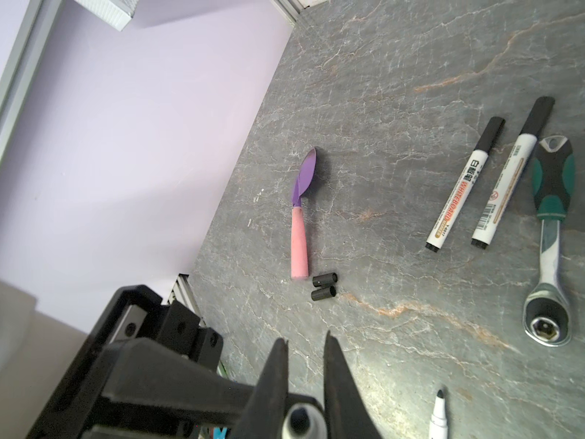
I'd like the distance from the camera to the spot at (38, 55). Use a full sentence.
Seen from the camera, the spot at (38, 55) lies at a depth of 40.0cm.
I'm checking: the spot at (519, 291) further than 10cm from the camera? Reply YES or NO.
YES
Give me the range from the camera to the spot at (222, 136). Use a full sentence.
The camera is separated from the spot at (222, 136) by 60.9cm.
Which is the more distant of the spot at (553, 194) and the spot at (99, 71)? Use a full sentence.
Looking at the spot at (553, 194) and the spot at (99, 71), the one further back is the spot at (99, 71).
